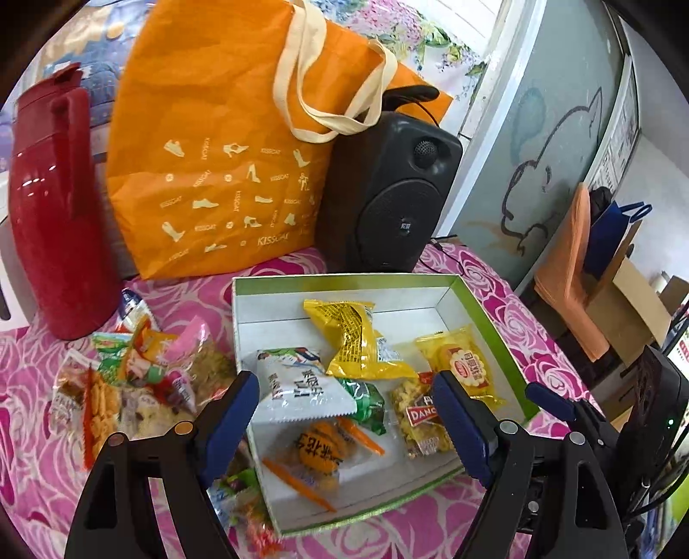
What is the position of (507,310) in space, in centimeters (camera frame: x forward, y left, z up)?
(43.6, -30.4, -1.6)

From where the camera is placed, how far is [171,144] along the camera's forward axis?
0.169 m

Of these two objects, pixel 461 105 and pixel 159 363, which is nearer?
pixel 159 363

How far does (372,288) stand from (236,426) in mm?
230

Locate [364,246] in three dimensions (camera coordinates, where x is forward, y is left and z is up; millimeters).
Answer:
(290, -21, 62)

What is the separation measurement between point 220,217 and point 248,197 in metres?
0.038

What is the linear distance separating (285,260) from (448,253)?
1.118 ft

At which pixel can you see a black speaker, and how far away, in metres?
(388, 189), 0.249 metres

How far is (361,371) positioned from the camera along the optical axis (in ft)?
0.737

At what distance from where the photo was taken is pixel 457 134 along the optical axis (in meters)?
0.385

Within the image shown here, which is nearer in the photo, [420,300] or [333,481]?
[333,481]

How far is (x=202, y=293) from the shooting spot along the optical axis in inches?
11.01

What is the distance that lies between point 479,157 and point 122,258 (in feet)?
2.059

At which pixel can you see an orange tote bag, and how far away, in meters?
[215, 172], 0.220 meters

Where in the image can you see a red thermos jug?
(52,206)

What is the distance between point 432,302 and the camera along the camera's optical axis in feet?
1.185

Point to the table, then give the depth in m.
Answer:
(492, 277), 0.512 m

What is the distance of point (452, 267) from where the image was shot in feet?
1.584

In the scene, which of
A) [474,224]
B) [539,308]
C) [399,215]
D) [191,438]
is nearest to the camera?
[191,438]

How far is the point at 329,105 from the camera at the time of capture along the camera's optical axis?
241 mm

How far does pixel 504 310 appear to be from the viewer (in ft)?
1.431
